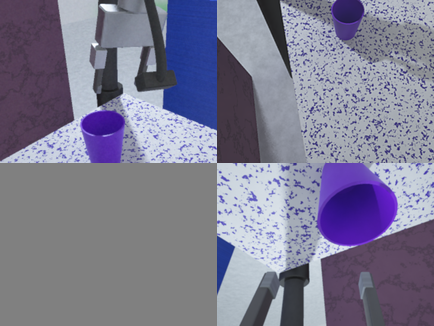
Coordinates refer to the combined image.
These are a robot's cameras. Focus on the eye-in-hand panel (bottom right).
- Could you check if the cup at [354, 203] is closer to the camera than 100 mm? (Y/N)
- N
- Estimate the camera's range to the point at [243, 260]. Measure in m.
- It's about 1.657 m away.
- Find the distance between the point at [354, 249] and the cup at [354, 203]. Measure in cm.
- I get 55.4 cm.
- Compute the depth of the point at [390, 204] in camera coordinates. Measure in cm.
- The depth is 15.7 cm.
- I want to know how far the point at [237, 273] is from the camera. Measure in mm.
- It's roughly 1847 mm from the lens.
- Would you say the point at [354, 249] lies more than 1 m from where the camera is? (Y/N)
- N
